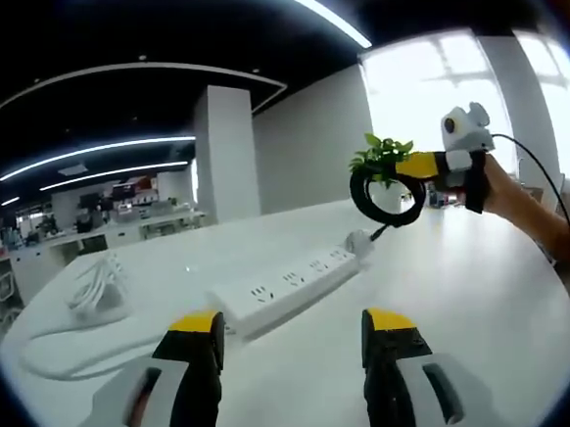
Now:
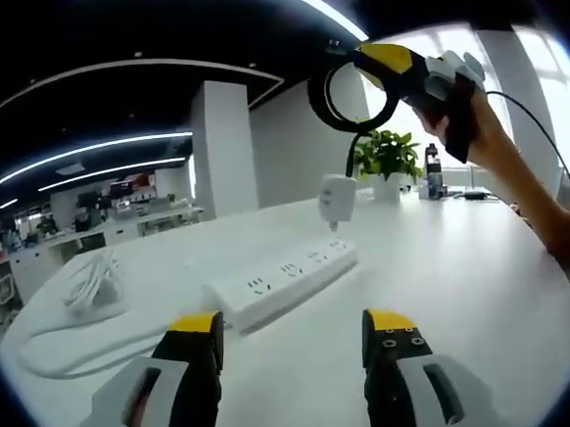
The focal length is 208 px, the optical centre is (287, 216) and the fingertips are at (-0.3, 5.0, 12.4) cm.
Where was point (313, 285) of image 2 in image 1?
[315, 293]
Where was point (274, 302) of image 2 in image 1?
[277, 309]
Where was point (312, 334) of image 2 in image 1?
[313, 340]
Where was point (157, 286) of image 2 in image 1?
[160, 291]
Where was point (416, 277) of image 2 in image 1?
[417, 283]
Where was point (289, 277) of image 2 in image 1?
[291, 286]
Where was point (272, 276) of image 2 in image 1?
[275, 285]
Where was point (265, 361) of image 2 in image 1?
[267, 366]
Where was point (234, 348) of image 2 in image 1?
[237, 353]
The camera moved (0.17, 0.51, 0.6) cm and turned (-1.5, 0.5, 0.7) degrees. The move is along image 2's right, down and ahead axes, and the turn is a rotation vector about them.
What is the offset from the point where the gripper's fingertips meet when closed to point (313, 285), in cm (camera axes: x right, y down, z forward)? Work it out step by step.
Same point in image 1: (315, 293)
Lens distortion: small
Corrected for the turn = (315, 293) rotated by (1.5, -0.5, -0.7) degrees = (314, 286)
Disparity in x = 314 - 313 = 1 px, too small to triangulate
Depth ≈ 22.9 cm
Right of the camera ≈ 3.0 cm
Down from the camera ≈ 8.0 cm
Offset = (right, down, depth) - fingertips = (3.0, 8.0, 22.9) - (-0.3, 5.0, 12.4) = (3.3, 3.0, 10.5) cm
Between the fingers? no
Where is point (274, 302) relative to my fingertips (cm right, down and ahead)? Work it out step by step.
Same point in image 1: (277, 309)
Lens distortion: small
Corrected for the turn = (277, 309) rotated by (1.5, -0.5, -0.7) degrees = (276, 303)
Disparity in x = 276 - 274 = 2 px, too small to triangulate
Depth ≈ 19.2 cm
Right of the camera ≈ -1.3 cm
Down from the camera ≈ 8.4 cm
Offset = (right, down, depth) - fingertips = (-1.3, 8.4, 19.2) - (-0.3, 5.0, 12.4) = (-1.0, 3.4, 6.8) cm
Between the fingers? no
